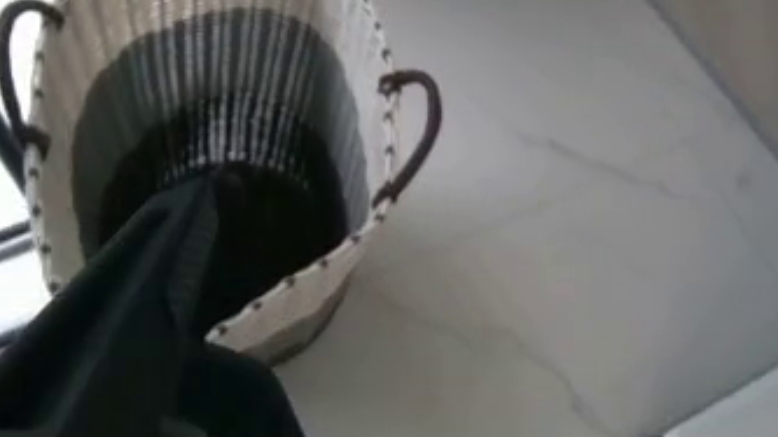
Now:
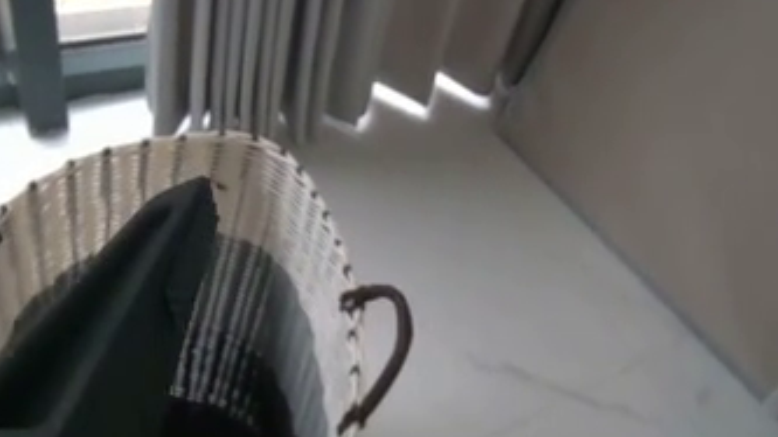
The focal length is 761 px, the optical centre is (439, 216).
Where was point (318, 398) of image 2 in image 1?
[362, 170]
